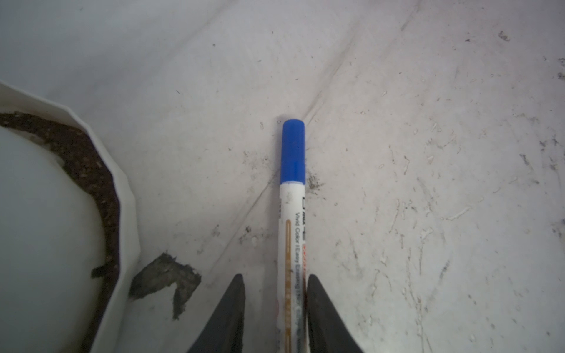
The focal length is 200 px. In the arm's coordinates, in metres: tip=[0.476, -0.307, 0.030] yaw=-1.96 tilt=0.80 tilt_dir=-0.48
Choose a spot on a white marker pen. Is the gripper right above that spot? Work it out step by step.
White marker pen: at (291, 284)
Where the gripper would land: (275, 288)
Error right in the picture: about 0.007 m
Error up in the picture: about 0.002 m
Picture right, in the arm's axes = (cos(yaw), sin(yaw)) = (cos(-1.96), sin(-1.96)) = (-0.379, -0.925)
Picture up, in the arm's axes = (-sin(yaw), cos(yaw)) = (0.925, -0.379)
Move = error right * picture right + error up * picture up = 0.007 * (-0.379, -0.925) + 0.002 * (0.925, -0.379) = (-0.001, -0.007) m
New position = tip + move = (0.476, -0.307) + (-0.001, -0.007) = (0.475, -0.314) m
Length of the move = sqrt((-0.001)^2 + (-0.007)^2) = 0.007 m
Lined up (within 0.02 m)? 0.007 < 0.02, so yes
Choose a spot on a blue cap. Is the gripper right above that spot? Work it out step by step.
Blue cap: at (293, 158)
Where the gripper would land: (275, 288)
Error right in the picture: about 0.009 m
Error up in the picture: about 0.059 m
Picture right, in the arm's axes = (cos(yaw), sin(yaw)) = (cos(-1.96), sin(-1.96)) = (-0.379, -0.925)
Picture up, in the arm's axes = (-sin(yaw), cos(yaw)) = (0.925, -0.379)
Move = error right * picture right + error up * picture up = 0.009 * (-0.379, -0.925) + 0.059 * (0.925, -0.379) = (0.051, -0.031) m
New position = tip + move = (0.476, -0.307) + (0.051, -0.031) = (0.527, -0.338) m
Length of the move = sqrt(0.051^2 + (-0.031)^2) = 0.060 m
Lined up (within 0.02 m)? 0.060 >= 0.02, so no
